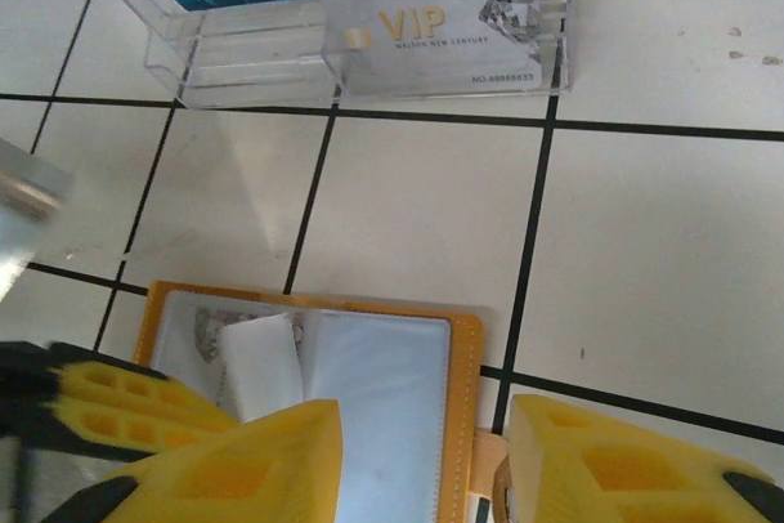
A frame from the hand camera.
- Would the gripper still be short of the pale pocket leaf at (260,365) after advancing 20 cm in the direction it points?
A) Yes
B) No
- B
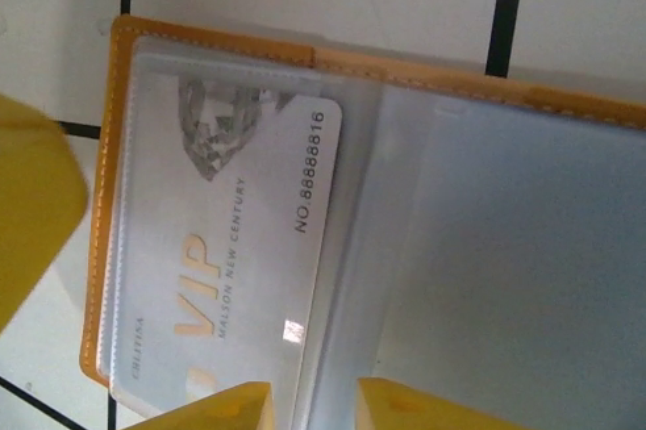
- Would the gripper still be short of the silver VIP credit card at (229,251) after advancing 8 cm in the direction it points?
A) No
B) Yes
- A
